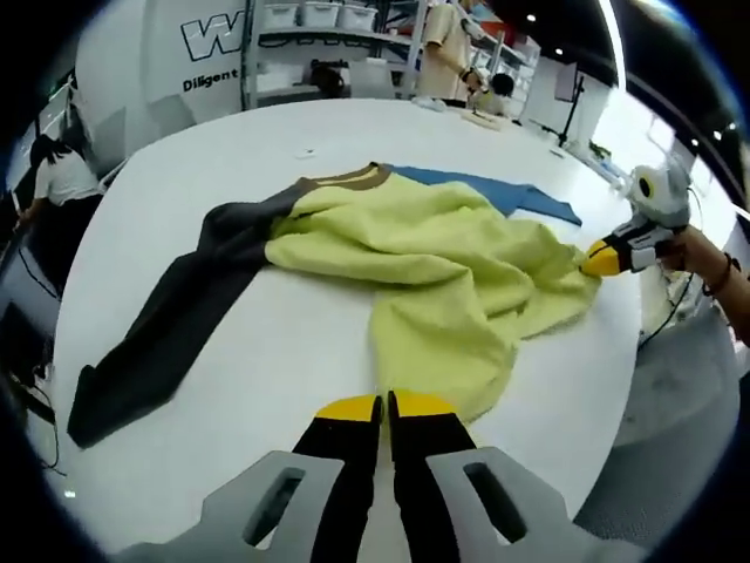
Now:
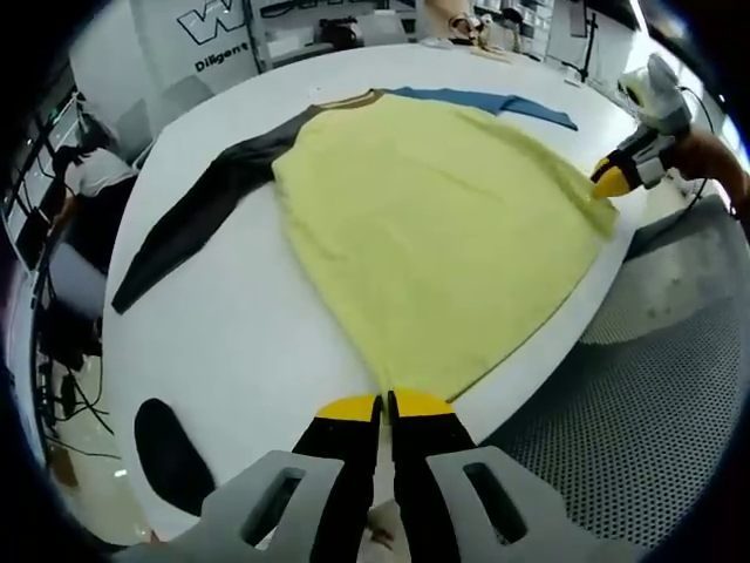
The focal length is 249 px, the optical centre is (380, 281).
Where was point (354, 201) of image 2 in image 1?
hidden
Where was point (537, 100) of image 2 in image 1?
[541, 187]
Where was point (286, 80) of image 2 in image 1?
[268, 125]
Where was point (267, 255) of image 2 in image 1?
hidden
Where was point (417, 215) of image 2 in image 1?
[467, 412]
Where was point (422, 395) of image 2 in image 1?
on the gripper
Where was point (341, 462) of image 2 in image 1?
on the gripper
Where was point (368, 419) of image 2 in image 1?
on the gripper
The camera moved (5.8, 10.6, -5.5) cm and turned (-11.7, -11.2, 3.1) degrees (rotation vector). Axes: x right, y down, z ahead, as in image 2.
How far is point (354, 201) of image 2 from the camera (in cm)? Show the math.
In image 1: hidden, so can't triangulate
Depth by eye ~ 20.4 cm
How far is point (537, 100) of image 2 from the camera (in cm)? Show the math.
In image 1: (541, 187)
Lens distortion: too large to triangulate
Depth by eye ~ 39.4 cm
